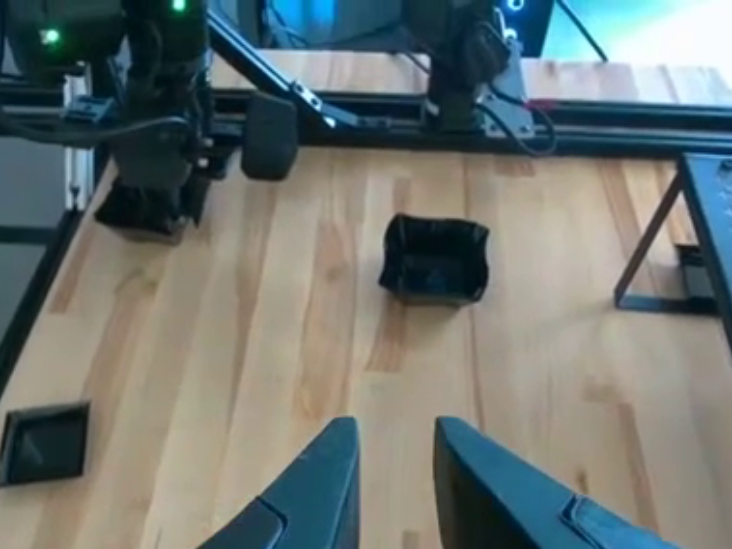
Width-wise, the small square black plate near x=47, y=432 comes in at 6 centimetres.
